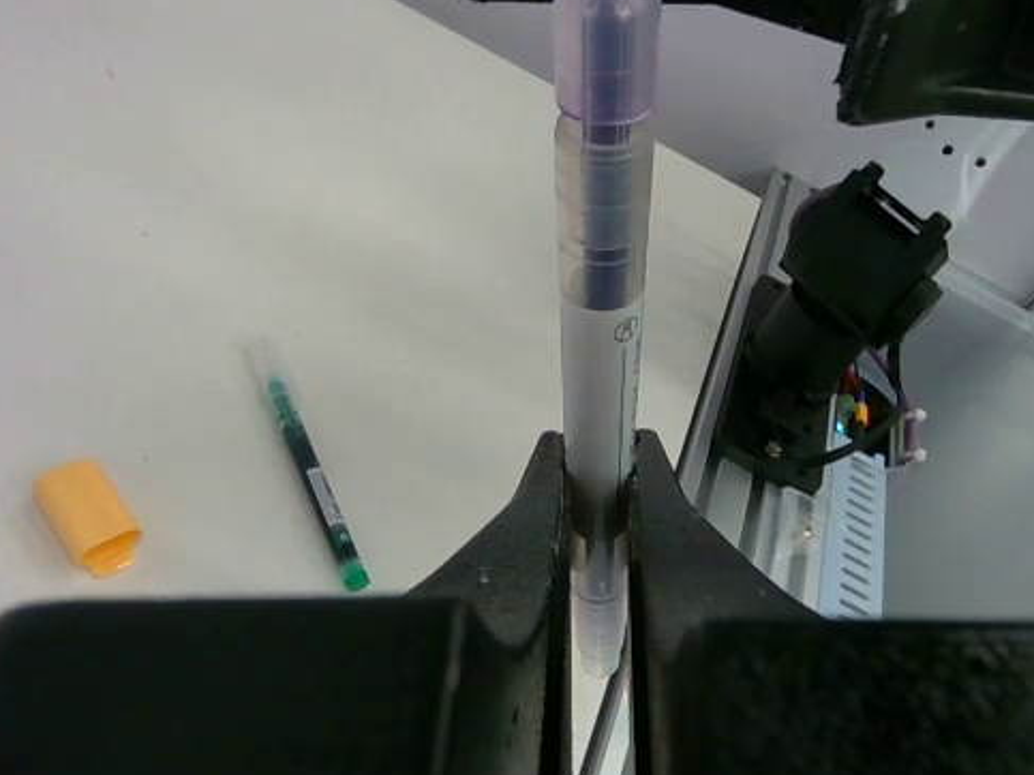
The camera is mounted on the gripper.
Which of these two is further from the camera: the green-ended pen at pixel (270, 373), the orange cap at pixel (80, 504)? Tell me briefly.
the green-ended pen
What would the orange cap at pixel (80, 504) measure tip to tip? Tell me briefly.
Estimated 0.046 meters.
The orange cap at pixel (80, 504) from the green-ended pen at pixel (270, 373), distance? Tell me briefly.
Somewhere around 0.112 meters.
